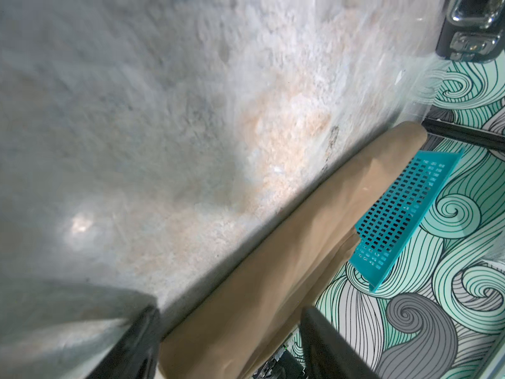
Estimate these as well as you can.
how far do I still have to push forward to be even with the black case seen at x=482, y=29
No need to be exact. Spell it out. Twenty-two centimetres.
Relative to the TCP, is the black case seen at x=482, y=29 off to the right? Yes.
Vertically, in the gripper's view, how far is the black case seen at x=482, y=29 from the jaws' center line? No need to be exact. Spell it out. Up: thirteen centimetres.
